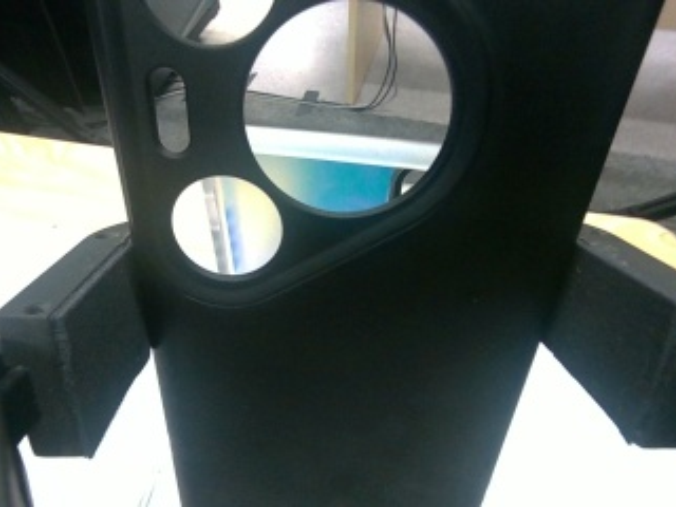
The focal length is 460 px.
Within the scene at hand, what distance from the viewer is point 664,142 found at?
1544 millimetres

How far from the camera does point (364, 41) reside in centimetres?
162.1

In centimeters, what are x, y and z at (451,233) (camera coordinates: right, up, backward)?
(1.9, 0.3, -8.0)

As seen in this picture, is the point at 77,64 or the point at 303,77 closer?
the point at 77,64

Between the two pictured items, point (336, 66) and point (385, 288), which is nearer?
point (385, 288)

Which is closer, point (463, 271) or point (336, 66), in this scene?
point (463, 271)

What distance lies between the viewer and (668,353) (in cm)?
6.9

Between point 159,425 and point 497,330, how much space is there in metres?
0.184

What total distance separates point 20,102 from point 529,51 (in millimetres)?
1626

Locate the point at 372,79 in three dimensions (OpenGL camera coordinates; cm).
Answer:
(12.1, 62.2, -164.6)

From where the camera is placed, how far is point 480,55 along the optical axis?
70 millimetres

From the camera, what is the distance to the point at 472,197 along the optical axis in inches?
3.06

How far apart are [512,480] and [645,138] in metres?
1.710

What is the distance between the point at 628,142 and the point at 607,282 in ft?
5.770

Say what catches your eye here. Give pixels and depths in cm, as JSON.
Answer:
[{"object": "black phone case", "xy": [360, 402], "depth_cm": 9.5}]

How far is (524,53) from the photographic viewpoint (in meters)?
0.069

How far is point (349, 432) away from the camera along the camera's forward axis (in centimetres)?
9.8

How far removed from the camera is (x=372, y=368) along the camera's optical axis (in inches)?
3.60
